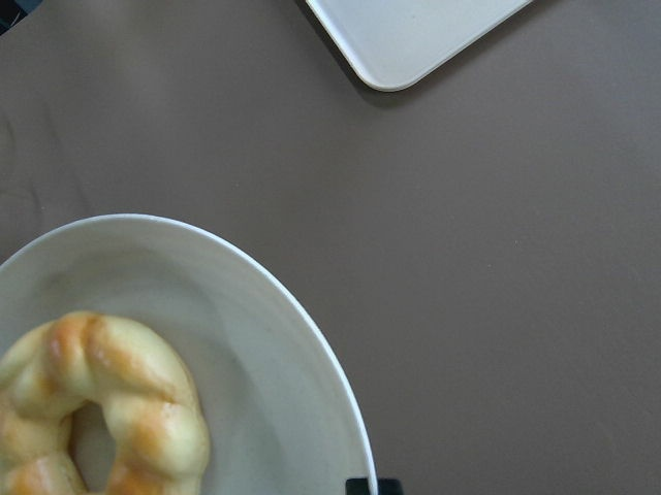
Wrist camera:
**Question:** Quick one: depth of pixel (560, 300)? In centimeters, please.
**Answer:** Pixel (560, 300) sits about 33.2 cm away.

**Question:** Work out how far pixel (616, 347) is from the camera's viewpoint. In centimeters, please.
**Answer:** 31.8 cm or so.

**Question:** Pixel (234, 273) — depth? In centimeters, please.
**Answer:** Roughly 17.8 cm.

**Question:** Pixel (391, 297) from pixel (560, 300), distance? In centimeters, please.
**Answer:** Roughly 11.8 cm in a straight line.

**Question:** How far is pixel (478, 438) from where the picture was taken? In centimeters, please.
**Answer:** About 33.2 cm from the camera.

